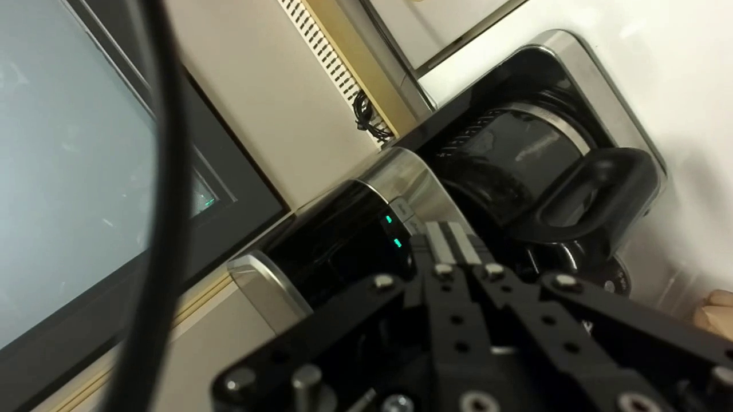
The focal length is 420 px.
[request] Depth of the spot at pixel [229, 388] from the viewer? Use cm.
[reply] 8.1 cm.
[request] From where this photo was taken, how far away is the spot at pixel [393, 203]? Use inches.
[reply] 10.9 in.
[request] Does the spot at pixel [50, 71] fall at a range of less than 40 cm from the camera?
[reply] No.
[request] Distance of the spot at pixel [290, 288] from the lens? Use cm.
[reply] 24.7 cm.
